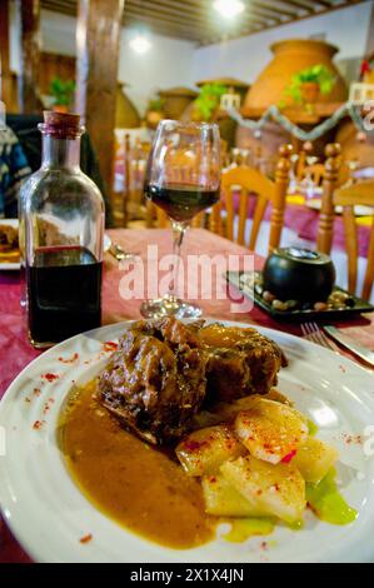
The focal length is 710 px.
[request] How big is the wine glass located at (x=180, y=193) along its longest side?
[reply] 21.9 cm.
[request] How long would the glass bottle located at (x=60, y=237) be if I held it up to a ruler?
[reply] 22.1 cm.
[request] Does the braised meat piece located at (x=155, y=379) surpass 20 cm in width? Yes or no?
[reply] No.
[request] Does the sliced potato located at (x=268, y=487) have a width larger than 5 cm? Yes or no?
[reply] No.
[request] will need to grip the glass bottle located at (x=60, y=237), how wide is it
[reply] 8.1 cm.
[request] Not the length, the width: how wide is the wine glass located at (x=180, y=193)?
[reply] 8.4 cm.
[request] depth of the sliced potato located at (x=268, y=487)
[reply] 49.7 cm.
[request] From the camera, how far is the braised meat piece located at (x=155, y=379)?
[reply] 54.6 cm.
